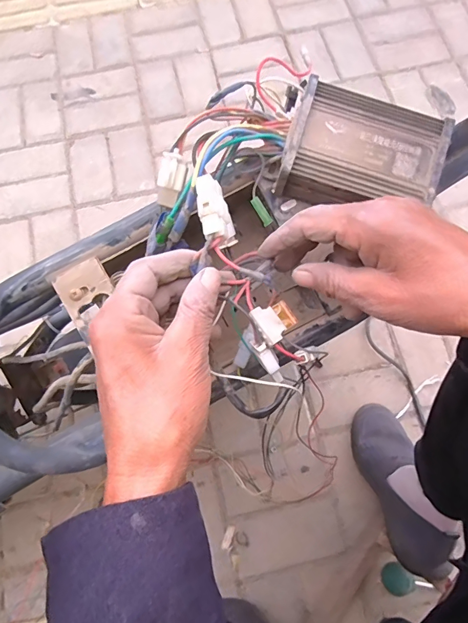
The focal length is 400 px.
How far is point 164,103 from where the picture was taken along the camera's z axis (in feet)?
3.30

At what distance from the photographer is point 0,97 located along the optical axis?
1.03m

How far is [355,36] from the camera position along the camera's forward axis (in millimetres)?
1071

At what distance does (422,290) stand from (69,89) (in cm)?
112.5

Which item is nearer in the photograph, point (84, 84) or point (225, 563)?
point (225, 563)

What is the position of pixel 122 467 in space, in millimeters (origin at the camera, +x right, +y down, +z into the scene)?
(-54, 77, 195)

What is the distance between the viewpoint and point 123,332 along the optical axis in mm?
208

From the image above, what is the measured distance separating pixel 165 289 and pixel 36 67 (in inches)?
44.39

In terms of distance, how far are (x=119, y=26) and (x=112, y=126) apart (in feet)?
1.10

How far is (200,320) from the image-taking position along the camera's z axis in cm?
22.8

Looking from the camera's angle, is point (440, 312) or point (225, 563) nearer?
point (440, 312)

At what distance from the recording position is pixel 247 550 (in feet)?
2.31

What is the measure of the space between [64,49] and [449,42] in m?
1.01

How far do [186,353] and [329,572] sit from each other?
66.6cm

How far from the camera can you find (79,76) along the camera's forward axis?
1.04 m

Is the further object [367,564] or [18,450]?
[367,564]

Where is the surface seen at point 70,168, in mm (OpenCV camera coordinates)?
(-391, -344, 956)

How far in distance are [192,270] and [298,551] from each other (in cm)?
65.0

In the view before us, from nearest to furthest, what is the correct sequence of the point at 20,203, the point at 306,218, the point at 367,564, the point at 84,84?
1. the point at 306,218
2. the point at 367,564
3. the point at 20,203
4. the point at 84,84

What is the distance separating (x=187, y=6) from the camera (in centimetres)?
111.7

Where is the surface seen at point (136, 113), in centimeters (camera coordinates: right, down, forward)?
(-24.3, -49.4, 99.5)

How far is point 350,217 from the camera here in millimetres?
221

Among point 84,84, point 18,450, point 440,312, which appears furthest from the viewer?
point 84,84
